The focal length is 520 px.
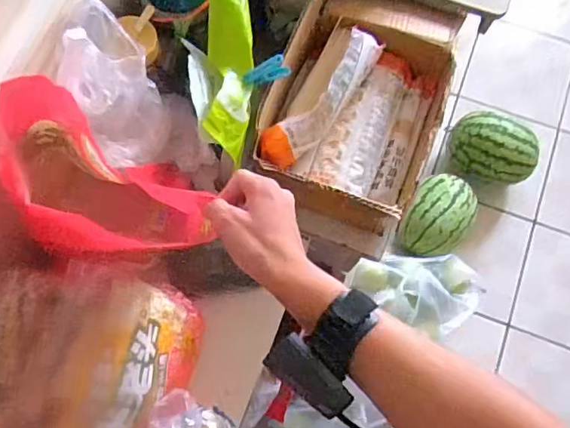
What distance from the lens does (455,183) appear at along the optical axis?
1.26 metres

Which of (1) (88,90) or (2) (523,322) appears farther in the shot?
(2) (523,322)

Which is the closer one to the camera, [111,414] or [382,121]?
[111,414]

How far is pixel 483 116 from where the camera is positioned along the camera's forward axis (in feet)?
4.30

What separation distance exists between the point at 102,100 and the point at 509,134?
1011mm

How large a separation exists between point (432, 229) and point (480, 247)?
0.24 m

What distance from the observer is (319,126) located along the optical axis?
71.9 cm

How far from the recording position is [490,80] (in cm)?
149.7

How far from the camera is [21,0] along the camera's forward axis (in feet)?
1.64

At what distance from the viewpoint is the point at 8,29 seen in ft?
1.63

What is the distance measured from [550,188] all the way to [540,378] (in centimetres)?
52.1

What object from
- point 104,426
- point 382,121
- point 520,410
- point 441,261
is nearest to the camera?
point 520,410

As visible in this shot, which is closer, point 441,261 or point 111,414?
point 111,414

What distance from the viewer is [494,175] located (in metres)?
1.30

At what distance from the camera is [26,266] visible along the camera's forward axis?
56.9 cm

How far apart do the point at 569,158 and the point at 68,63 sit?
1.37 meters

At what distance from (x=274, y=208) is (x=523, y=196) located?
1.10 meters

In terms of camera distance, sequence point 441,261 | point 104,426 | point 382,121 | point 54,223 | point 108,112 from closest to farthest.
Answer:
point 54,223 → point 104,426 → point 108,112 → point 382,121 → point 441,261

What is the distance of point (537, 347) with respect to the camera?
1.33 m

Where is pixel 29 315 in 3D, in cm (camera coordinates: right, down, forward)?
(-28.4, 11.3, 56.9)

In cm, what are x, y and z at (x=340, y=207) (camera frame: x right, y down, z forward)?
(8.1, -1.0, 77.6)

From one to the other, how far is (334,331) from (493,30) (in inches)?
51.74

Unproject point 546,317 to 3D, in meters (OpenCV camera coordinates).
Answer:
(0.649, 0.257, 1.338)
